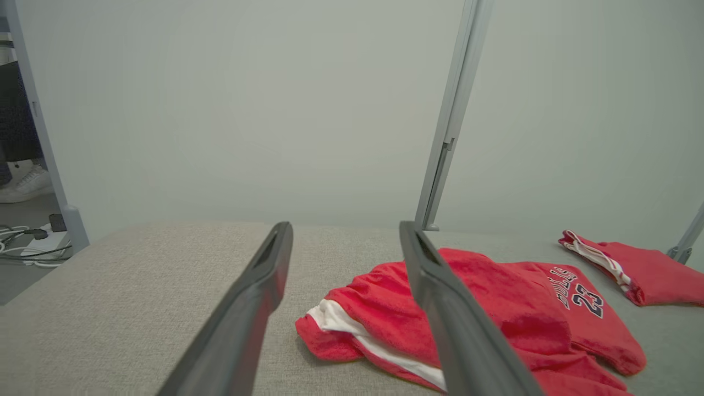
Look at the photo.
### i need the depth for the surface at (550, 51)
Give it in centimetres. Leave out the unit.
66.1

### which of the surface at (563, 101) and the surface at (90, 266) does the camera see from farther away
surface at (563, 101)

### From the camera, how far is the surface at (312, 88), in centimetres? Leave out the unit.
64.6

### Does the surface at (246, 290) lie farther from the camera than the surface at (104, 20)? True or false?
false

